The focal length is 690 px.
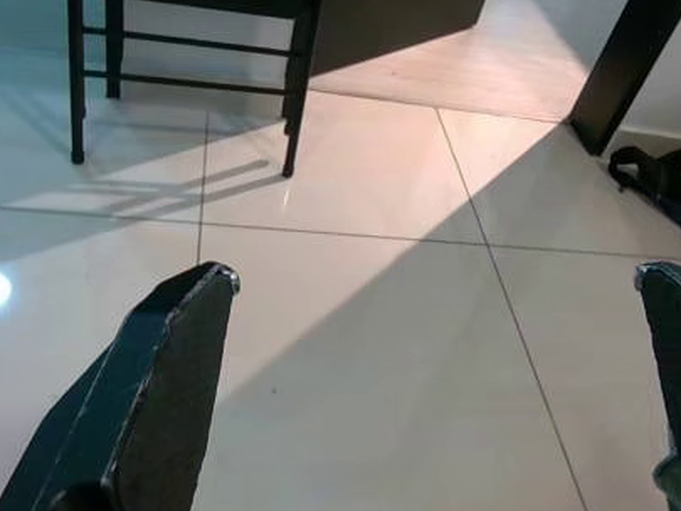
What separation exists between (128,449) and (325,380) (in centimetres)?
92.9

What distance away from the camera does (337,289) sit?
1.109 m

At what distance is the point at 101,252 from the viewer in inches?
41.87

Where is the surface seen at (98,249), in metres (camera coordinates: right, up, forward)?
(-0.363, 0.010, 1.064)

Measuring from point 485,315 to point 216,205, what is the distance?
0.488 m

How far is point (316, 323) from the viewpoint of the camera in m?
1.055

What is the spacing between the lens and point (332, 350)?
1025mm

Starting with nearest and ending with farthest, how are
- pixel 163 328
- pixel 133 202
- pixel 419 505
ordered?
pixel 163 328 < pixel 419 505 < pixel 133 202

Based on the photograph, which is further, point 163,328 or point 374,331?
point 374,331

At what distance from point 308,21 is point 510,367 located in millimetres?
670

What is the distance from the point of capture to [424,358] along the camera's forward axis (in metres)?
1.052

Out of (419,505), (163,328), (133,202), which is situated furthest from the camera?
(133,202)

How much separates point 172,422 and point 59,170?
1178 millimetres

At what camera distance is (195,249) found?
110.5 centimetres

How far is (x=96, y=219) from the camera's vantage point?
1107 mm

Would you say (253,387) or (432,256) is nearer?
(253,387)

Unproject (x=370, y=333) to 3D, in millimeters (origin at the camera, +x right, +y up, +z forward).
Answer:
(47, -118, 1063)

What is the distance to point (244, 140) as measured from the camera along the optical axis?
1.324 meters

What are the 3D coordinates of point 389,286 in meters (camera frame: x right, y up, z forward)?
(0.081, -0.050, 1.139)

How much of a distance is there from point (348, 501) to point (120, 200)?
1.968 feet

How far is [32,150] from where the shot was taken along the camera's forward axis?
1182 mm

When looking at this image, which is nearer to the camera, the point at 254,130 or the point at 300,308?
the point at 300,308
